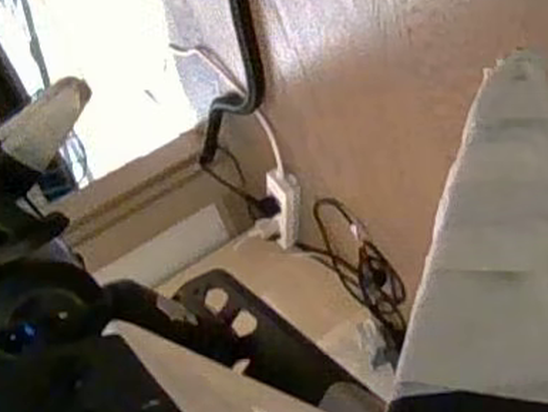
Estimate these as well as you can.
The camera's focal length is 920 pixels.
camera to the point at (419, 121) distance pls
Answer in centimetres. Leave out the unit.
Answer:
107.3
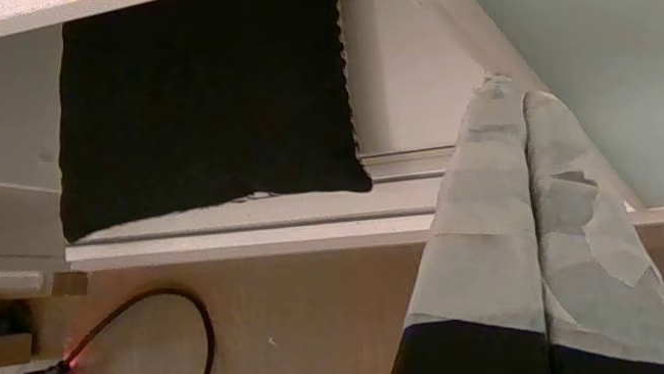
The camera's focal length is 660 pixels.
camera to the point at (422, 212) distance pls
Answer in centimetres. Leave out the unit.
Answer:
75.8
